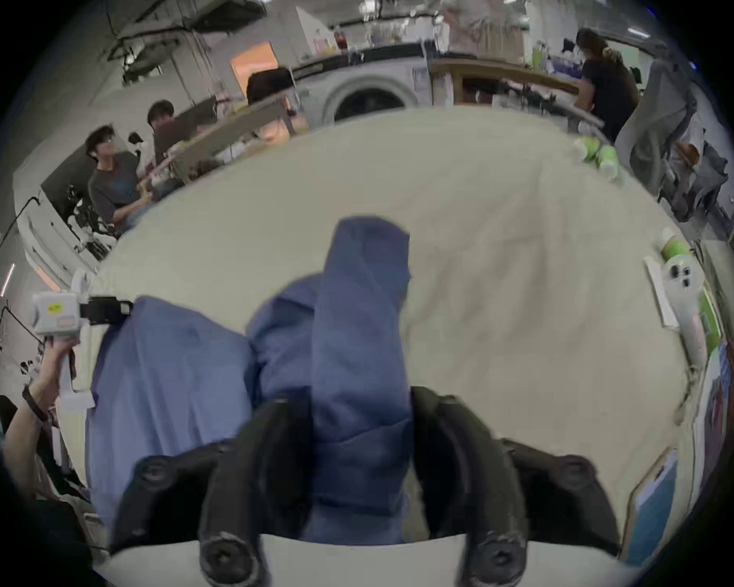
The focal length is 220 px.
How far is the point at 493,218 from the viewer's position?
167 mm

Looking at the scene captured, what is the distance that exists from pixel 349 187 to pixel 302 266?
0.115 metres

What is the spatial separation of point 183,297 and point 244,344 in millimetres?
107

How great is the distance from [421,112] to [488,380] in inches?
20.81

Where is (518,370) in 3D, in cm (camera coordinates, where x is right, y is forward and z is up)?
(8.6, 10.4, -4.4)

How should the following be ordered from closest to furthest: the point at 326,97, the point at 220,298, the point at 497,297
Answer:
the point at 497,297
the point at 220,298
the point at 326,97

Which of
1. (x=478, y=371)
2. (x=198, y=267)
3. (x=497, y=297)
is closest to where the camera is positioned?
(x=478, y=371)

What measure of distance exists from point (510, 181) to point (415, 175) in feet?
0.350

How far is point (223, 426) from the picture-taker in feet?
0.471

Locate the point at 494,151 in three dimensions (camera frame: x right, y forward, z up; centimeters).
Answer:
(17.3, 23.3, 19.1)

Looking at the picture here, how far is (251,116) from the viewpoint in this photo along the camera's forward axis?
2.420ft

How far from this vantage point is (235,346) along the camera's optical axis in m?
0.180

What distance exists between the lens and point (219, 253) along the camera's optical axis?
0.221m

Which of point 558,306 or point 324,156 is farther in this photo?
point 324,156

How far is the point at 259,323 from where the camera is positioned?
0.603 ft

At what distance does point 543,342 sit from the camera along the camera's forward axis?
0.354ft

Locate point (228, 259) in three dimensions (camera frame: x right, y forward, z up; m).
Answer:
(-0.149, 0.210, 0.036)

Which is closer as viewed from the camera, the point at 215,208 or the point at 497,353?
the point at 497,353

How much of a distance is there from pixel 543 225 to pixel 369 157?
0.229m

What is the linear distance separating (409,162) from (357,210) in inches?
4.31

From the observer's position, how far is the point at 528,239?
149 mm

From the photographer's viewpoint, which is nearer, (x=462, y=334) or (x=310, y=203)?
(x=462, y=334)

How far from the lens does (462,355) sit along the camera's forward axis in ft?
0.384
